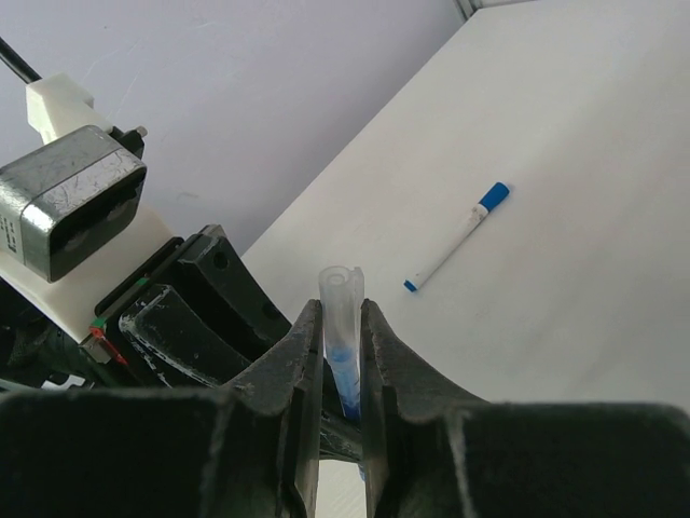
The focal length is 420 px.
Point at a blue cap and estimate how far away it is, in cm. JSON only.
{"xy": [499, 191], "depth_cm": 42.6}
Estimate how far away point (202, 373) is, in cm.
16.2
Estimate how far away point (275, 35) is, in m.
0.67
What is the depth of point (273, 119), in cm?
71.9
